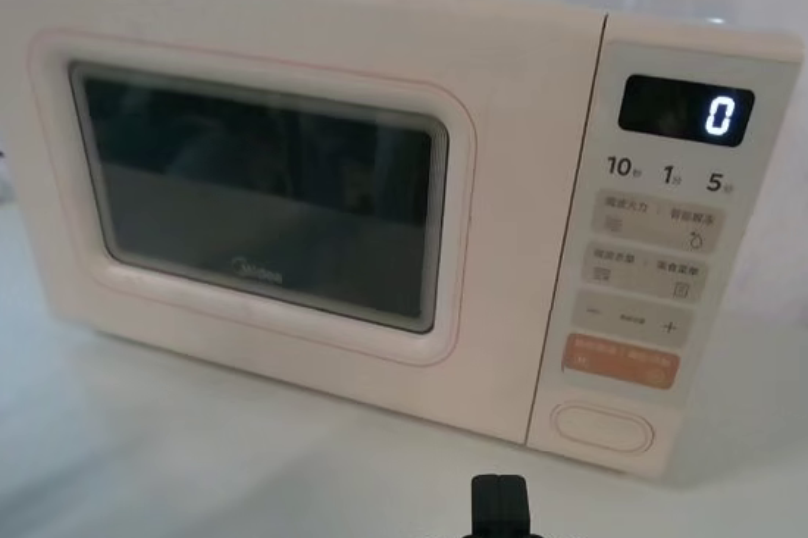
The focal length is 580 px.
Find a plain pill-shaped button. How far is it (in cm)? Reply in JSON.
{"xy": [603, 429], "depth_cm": 32.8}
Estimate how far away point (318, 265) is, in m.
0.340
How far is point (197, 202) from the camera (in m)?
0.340
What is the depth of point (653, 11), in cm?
54.3
